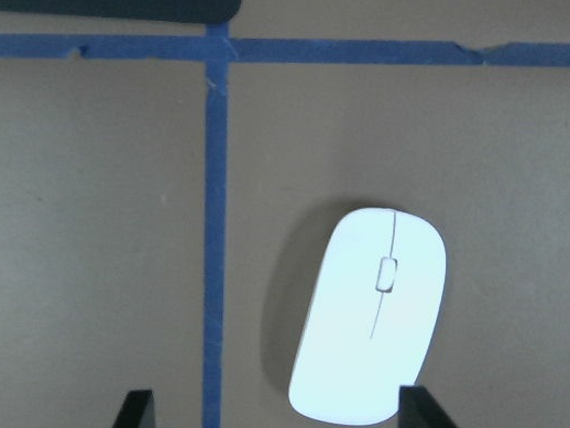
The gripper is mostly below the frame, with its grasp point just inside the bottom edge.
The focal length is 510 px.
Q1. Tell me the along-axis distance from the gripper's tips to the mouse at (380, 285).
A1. Approx. 7.4 centimeters.

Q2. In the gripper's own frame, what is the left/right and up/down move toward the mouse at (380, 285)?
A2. Move 5.3 centimeters right and 2.4 centimeters up.

